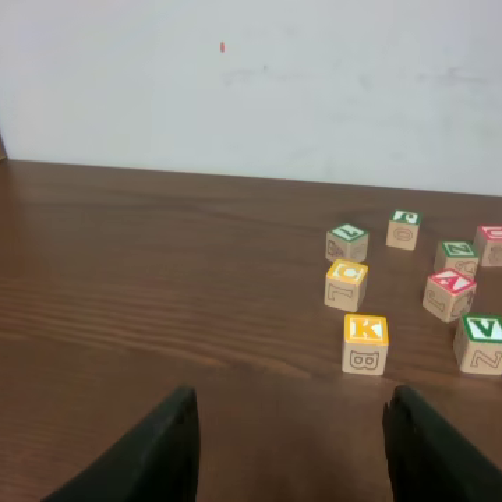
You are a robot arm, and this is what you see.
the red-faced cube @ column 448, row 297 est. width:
4.0 centimetres
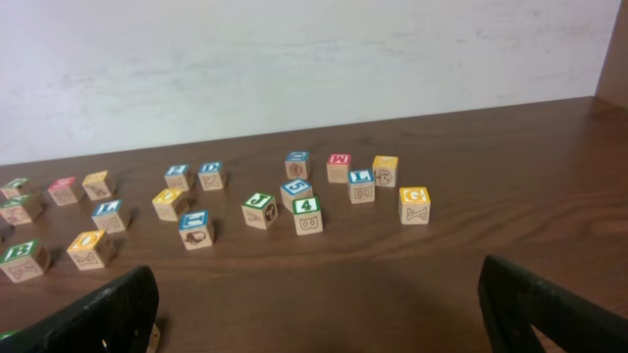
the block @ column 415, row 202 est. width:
3.3 centimetres
